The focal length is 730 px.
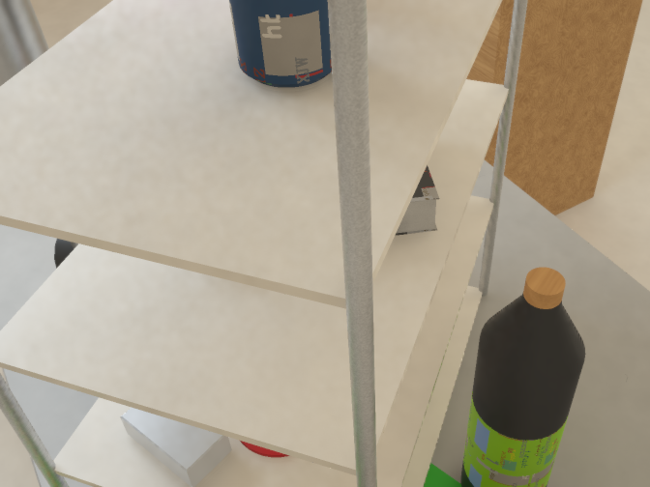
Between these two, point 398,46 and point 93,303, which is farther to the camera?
point 93,303

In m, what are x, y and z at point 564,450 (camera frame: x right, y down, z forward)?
(0.264, 0.229, 0.792)

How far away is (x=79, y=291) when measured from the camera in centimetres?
56.9

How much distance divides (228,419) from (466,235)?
0.423 m

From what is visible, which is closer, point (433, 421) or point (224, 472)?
point (224, 472)

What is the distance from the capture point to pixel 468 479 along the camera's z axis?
0.732 metres

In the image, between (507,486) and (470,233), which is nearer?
(507,486)

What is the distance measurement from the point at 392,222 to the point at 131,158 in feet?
0.527

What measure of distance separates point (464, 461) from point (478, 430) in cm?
8.6

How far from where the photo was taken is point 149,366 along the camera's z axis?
1.677ft

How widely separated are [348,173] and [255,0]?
200 mm

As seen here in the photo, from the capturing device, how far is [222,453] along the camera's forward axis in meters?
0.623

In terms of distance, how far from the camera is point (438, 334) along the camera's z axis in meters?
0.712

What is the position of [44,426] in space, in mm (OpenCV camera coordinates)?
(-324, 212, 861)

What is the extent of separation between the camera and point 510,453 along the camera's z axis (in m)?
0.648

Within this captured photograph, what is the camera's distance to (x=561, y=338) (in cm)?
56.8

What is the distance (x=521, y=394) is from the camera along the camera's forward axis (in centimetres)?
58.6
